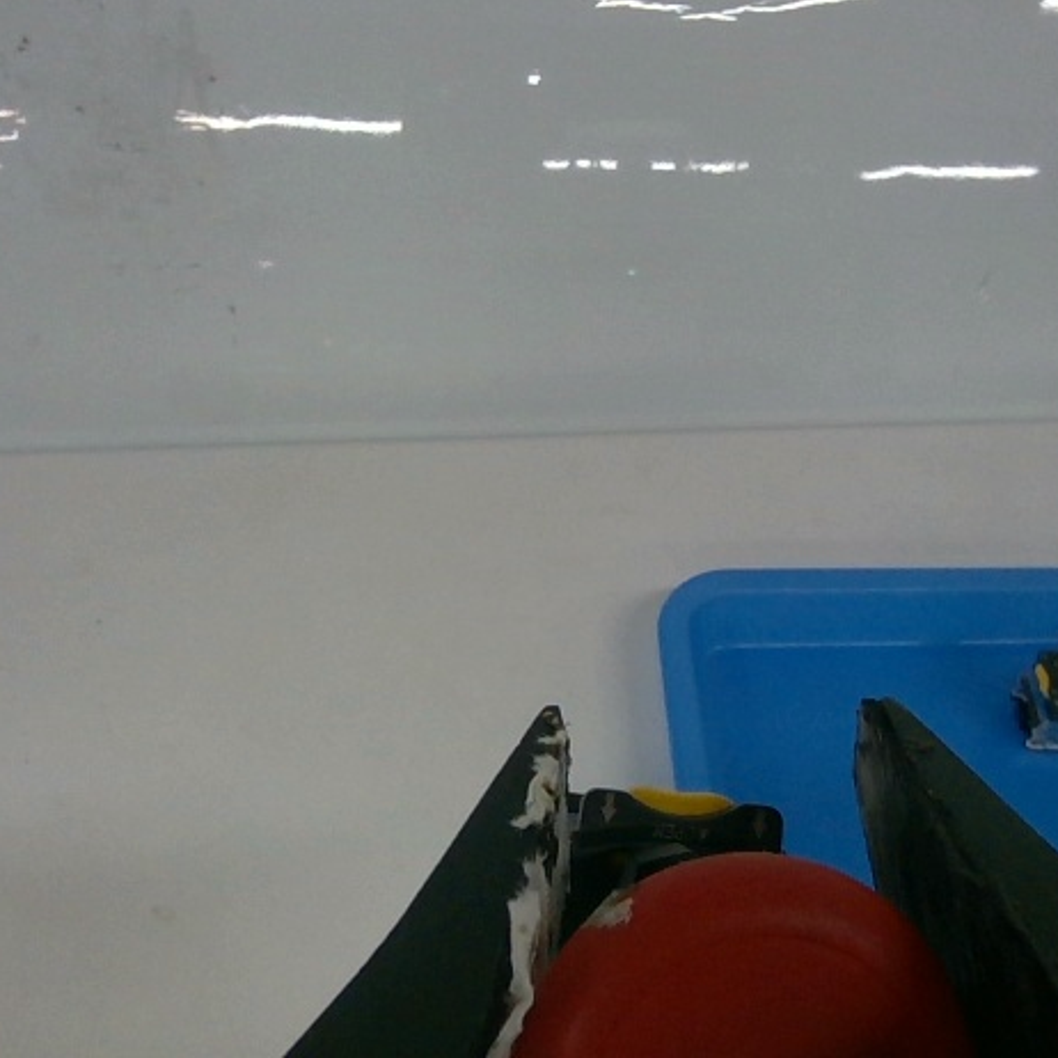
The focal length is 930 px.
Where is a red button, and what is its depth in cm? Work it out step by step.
Pixel: (743, 967)
Endpoints: (562, 954), (930, 954)
Span in pixels = 930 - 562 = 368 px
True span ~ 3.0 cm
Distance from the camera = focal length * true span / span in pixels = 930 * 3.0 / 368 = 7.6 cm
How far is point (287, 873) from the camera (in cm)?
35.7
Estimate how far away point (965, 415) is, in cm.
58.8
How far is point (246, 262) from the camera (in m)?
0.475
